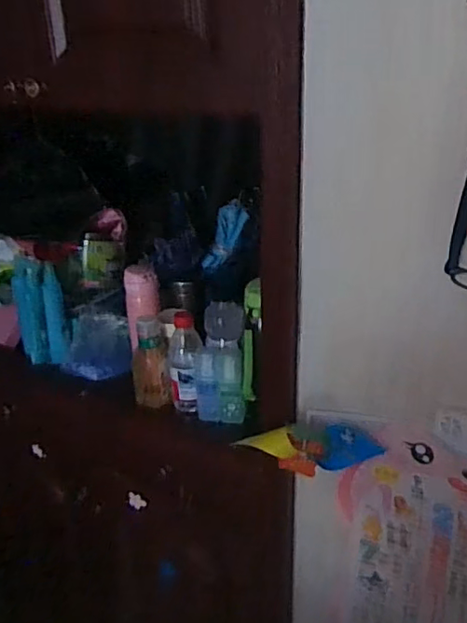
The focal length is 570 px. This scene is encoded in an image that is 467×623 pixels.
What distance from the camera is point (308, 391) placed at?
82.6 cm

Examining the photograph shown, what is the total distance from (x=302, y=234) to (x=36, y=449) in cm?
83.2

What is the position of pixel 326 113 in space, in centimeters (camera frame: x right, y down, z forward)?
(11.2, -23.7, 66.9)

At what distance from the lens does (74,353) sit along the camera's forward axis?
120.5 cm

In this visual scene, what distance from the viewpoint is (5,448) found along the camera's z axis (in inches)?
50.68

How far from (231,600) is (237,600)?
0.012m

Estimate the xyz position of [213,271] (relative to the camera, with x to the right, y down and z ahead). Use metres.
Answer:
(-0.038, -0.079, 1.131)

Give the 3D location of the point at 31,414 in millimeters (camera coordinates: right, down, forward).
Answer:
(-437, 223, 1262)

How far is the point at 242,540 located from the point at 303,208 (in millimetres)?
823

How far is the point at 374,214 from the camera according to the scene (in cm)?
69.9

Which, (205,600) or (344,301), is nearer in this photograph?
(344,301)

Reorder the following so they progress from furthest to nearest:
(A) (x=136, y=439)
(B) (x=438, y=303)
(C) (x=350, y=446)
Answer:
(A) (x=136, y=439) → (C) (x=350, y=446) → (B) (x=438, y=303)

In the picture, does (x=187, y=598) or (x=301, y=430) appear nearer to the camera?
(x=301, y=430)

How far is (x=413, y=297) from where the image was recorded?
0.711 m

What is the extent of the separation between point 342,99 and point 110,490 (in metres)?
0.915

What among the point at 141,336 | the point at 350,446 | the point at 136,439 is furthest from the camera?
the point at 136,439

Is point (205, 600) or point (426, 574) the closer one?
point (426, 574)

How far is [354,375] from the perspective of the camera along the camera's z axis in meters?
0.783

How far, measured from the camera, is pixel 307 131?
0.683m

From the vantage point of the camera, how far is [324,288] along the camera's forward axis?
2.477 ft

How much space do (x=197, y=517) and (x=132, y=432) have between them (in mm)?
235

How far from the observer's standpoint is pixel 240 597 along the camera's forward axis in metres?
1.263

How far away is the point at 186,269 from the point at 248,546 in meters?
0.624
